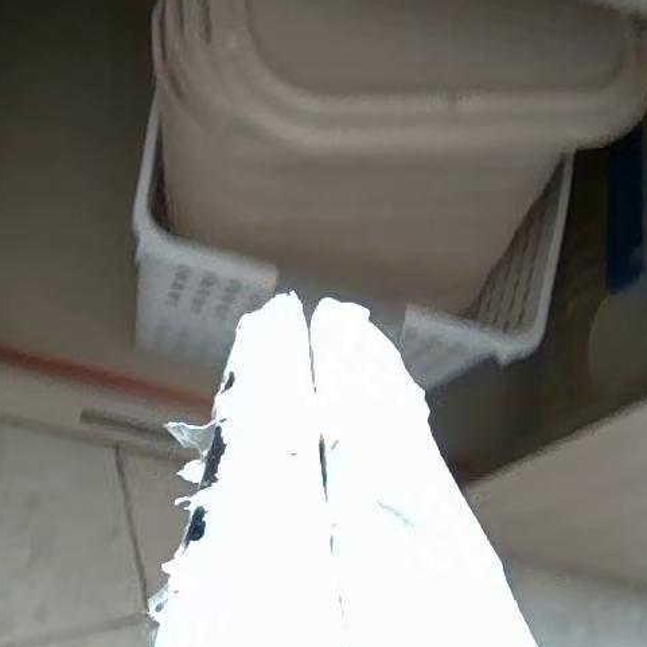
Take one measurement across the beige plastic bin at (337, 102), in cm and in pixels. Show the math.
True size ≈ 22.7 cm
Edges: (153, 42), (552, 173)
Size in pixels = √((552 - 153)² + (173 - 42)²) = 420 px
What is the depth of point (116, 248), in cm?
71.6
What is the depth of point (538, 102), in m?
0.420
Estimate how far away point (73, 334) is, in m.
0.686
